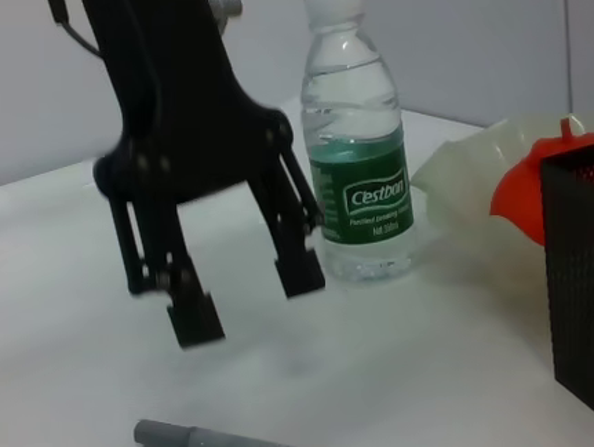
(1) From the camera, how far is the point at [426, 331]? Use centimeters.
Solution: Estimated at 46.1 centimeters.
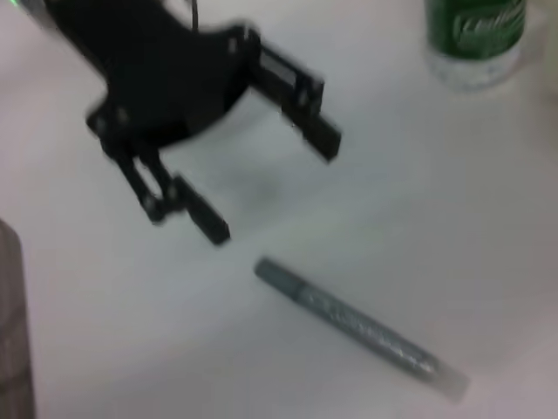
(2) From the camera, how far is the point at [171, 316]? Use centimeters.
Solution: Estimated at 32.5 centimeters.
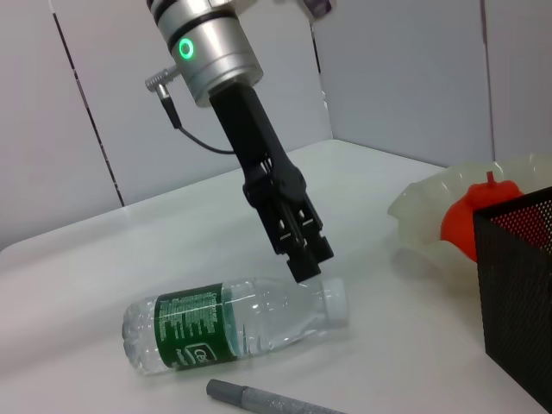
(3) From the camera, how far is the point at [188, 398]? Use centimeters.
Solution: Estimated at 39.5 centimeters.
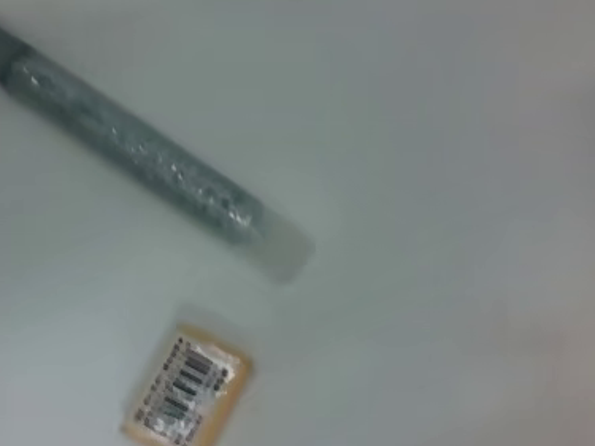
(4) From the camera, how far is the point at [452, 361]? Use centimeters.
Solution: Estimated at 25.3 centimeters.
